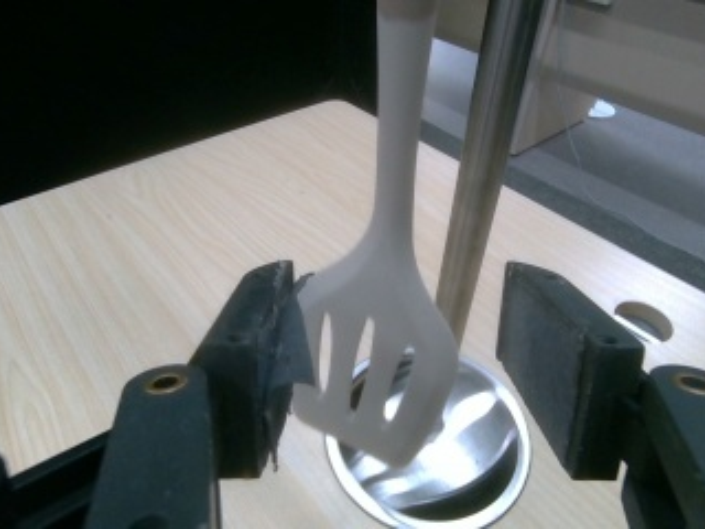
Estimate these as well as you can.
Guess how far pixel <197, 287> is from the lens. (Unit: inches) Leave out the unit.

17.5

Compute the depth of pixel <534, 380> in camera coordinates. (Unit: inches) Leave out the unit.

3.5

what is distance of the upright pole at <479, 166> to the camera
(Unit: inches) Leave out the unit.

7.9

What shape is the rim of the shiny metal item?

The rim is round.

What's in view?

Slotted spatula, metal pole, round metal container, wooden table, black gripper fingers

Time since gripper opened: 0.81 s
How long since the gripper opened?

0.81 s

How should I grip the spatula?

Gently, by its handle.

